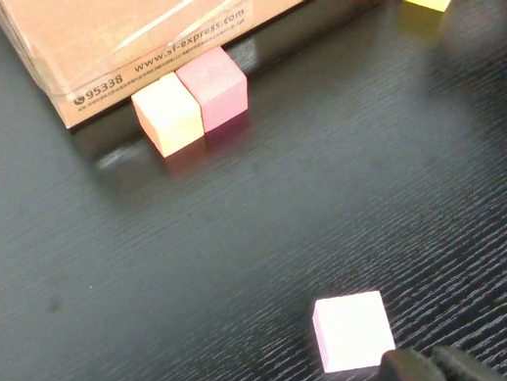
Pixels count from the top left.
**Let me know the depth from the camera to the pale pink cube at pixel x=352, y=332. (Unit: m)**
Close to 0.336 m.

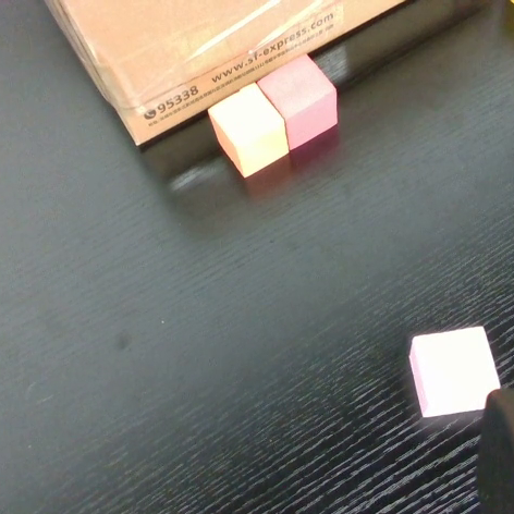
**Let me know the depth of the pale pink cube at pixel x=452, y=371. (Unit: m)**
Close to 0.336 m.

